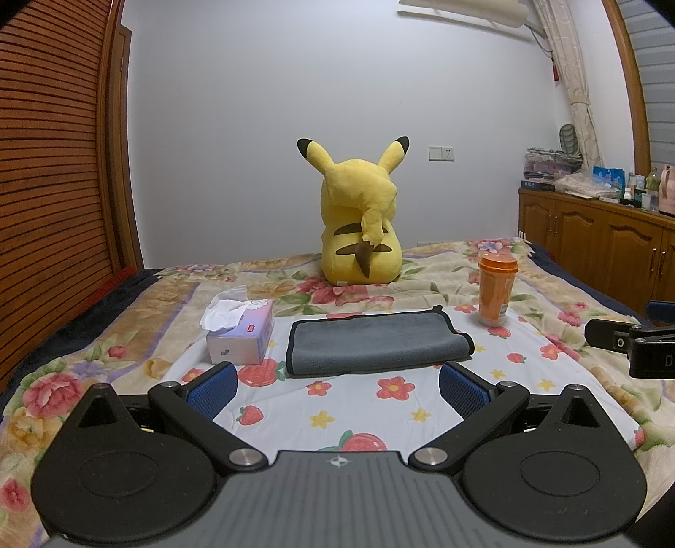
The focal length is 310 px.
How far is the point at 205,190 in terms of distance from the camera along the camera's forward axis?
171.9 cm

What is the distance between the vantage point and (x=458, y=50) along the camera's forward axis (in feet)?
4.941

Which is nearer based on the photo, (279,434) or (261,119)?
(279,434)

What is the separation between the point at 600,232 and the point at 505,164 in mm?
875

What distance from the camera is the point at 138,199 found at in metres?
1.681

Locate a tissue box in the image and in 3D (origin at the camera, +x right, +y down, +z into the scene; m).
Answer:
(240, 332), at (-0.161, 0.067, 0.488)

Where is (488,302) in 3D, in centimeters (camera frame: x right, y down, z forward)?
(29.4, 2.3, 57.7)

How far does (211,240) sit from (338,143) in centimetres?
97.4

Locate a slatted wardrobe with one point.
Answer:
(49,189)

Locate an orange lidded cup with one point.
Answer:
[496, 291]

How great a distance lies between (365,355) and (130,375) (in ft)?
1.394

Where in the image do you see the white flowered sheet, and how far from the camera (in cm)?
(359,405), 40.0 cm

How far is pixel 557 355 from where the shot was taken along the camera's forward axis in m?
0.456

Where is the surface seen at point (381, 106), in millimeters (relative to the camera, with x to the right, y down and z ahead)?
(248, -1108, 1642)

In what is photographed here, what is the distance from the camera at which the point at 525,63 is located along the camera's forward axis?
1508mm

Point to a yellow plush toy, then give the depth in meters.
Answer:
(359, 227), 0.856 meters

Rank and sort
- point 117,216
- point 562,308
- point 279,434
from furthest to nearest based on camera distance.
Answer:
point 117,216 > point 562,308 > point 279,434

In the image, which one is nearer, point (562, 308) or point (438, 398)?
point (438, 398)

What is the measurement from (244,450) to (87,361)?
0.616m

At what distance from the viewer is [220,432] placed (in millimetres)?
68

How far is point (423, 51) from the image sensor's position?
1511 millimetres

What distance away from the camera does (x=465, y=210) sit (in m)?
1.907
